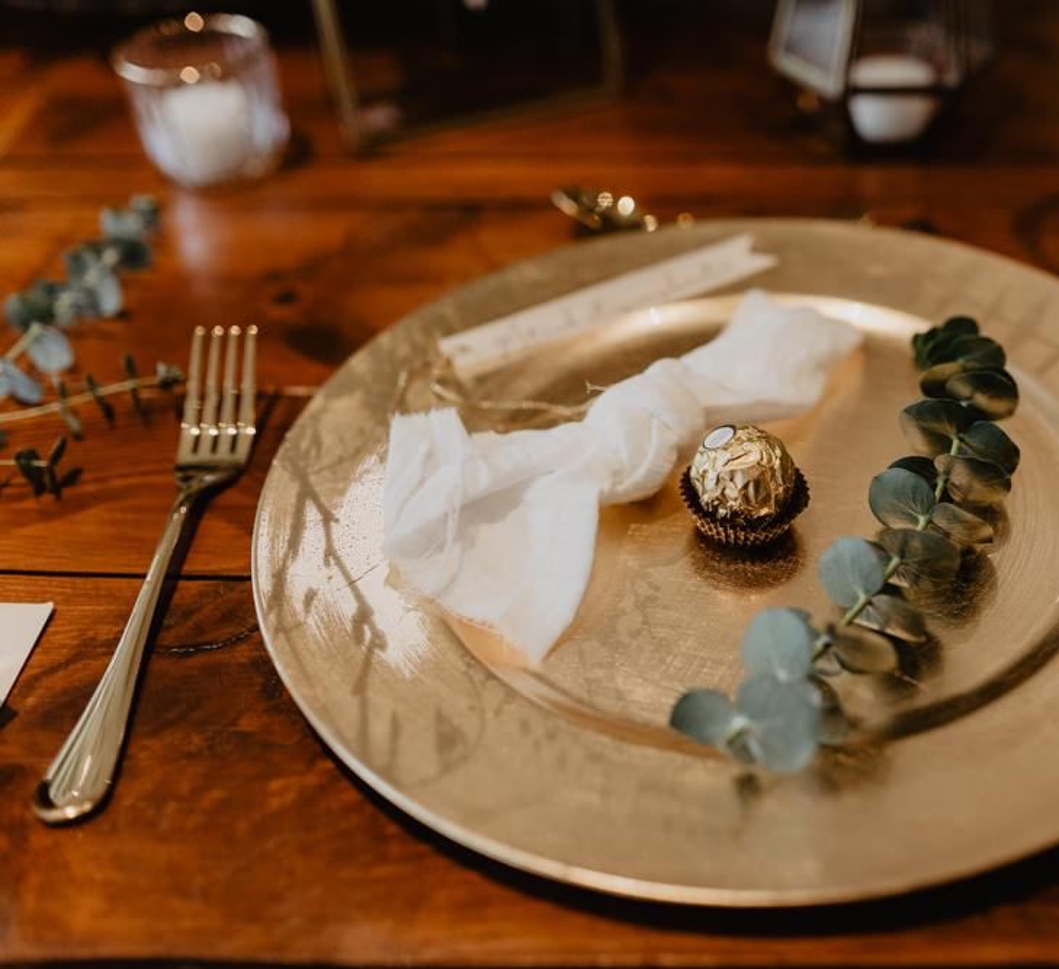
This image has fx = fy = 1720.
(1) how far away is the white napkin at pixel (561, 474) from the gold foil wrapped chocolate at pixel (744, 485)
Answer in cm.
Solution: 6.4 centimeters
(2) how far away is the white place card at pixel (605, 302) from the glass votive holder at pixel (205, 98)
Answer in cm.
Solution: 24.4 centimeters
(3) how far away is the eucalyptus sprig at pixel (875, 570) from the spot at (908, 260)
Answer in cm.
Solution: 20.2 centimeters
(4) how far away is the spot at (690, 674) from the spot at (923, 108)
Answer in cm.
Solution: 36.3 centimeters
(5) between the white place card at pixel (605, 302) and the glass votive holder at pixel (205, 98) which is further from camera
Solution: The glass votive holder
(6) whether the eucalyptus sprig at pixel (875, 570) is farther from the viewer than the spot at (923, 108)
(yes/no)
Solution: No
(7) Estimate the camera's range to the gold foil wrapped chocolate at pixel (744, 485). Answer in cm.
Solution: 54.3 centimeters
